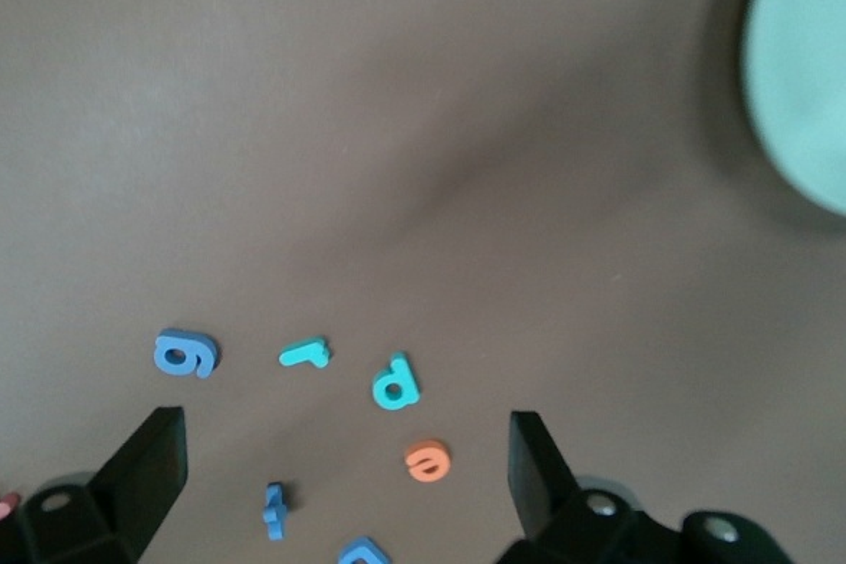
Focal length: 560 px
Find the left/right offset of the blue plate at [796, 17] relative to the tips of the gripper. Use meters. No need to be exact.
Right by 0.22m

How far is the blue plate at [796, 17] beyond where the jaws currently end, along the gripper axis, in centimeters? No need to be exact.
About 13cm

